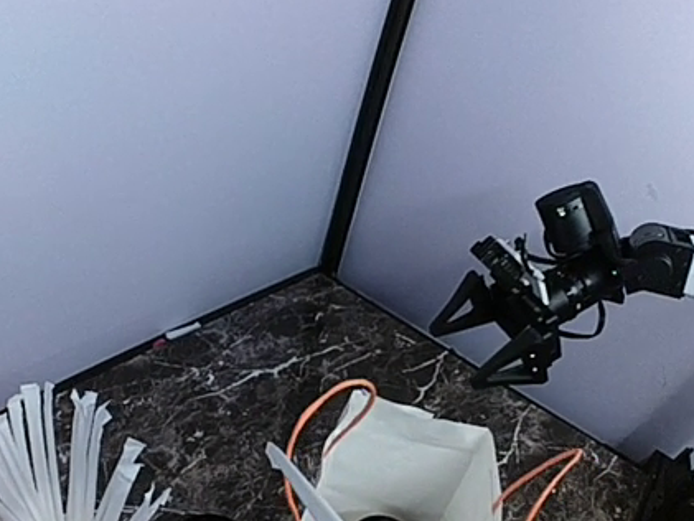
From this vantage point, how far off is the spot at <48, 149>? 0.562m
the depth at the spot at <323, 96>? 0.911m
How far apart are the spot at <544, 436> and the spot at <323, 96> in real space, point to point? 0.654m
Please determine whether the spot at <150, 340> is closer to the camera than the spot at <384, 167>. yes
